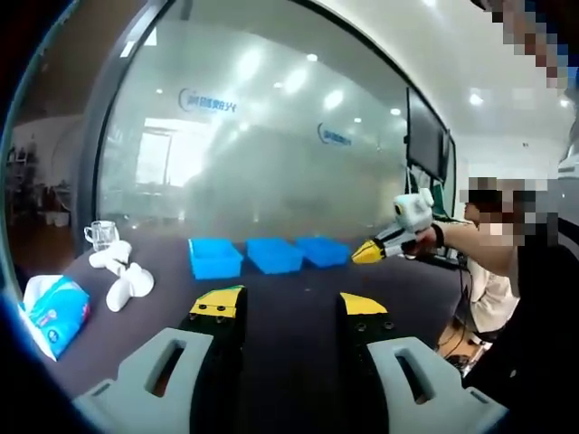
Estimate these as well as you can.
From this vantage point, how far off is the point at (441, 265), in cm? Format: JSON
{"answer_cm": 57.5}
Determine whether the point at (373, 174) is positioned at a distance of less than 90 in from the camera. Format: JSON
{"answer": true}
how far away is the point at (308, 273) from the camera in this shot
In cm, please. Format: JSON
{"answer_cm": 51.2}
